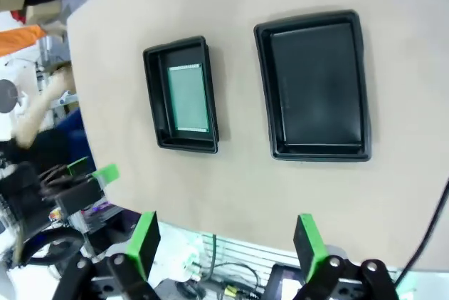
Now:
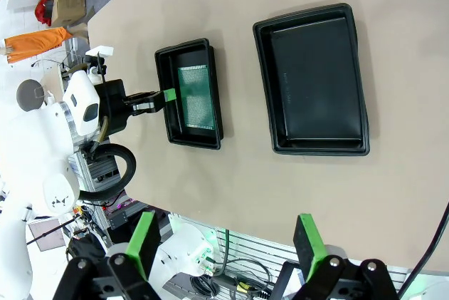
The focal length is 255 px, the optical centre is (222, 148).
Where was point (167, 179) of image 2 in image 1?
[153, 184]
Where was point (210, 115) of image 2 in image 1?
[204, 118]
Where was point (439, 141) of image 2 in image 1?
[436, 146]
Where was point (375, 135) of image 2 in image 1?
[376, 141]
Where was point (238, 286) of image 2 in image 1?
[226, 289]
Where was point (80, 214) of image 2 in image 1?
[56, 219]
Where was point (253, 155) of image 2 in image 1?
[249, 160]
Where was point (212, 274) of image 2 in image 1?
[199, 279]
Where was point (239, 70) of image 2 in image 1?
[236, 73]
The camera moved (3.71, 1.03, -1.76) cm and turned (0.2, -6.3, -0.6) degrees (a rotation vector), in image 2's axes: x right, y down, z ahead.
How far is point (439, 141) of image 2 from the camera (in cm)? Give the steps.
In image 1: (436, 146)
Lens distortion: too large to triangulate
Depth ≈ 24.0 cm
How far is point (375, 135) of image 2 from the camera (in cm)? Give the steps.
In image 1: (376, 141)
Lens distortion: too large to triangulate
Depth ≈ 29.8 cm
